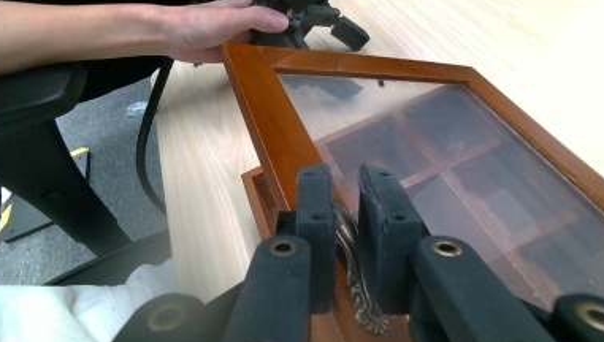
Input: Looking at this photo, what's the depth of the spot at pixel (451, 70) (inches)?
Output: It's 11.6 in away.
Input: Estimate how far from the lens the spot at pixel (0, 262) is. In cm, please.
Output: 120.0 cm from the camera.
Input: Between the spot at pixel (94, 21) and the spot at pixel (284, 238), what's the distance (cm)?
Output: About 35.6 cm.
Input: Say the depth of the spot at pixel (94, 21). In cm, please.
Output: 33.1 cm or so.
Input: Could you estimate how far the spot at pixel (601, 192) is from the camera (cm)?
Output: The depth is 21.2 cm.
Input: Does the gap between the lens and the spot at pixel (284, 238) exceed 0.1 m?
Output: no
